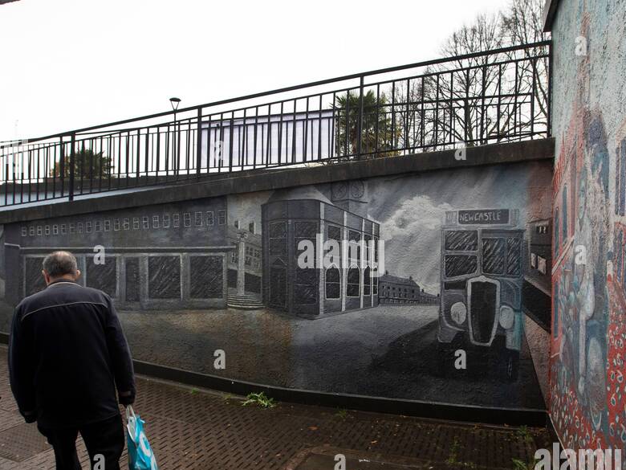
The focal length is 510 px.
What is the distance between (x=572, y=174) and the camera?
15.3 feet

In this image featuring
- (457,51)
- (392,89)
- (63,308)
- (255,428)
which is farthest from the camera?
(457,51)

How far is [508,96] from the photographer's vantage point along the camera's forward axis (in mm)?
6918

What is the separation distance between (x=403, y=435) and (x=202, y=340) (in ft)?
11.8

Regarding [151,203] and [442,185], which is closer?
[442,185]

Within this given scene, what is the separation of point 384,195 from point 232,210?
2.34 metres

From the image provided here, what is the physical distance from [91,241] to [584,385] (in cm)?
783

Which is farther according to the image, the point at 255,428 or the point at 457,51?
the point at 457,51

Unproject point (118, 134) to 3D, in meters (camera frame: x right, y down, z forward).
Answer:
(-3.60, -1.82, 10.00)

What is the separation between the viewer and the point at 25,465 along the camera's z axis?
482cm

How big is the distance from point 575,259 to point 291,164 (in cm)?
474

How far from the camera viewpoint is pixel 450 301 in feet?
20.6

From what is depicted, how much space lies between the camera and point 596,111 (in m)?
3.90

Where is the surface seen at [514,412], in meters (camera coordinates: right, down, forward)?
(2.44, 2.13, 5.81)

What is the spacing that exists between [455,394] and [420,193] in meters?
2.59

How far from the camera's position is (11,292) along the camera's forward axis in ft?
32.4

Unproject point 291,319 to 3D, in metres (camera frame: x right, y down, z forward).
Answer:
(-0.29, 1.20, 7.12)

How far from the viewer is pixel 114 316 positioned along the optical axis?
3.45 metres

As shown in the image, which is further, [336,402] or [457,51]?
[457,51]

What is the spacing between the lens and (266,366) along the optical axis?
285 inches

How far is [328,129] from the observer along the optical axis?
7.90 meters

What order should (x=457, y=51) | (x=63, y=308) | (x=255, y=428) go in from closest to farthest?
(x=63, y=308), (x=255, y=428), (x=457, y=51)

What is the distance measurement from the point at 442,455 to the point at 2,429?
194 inches
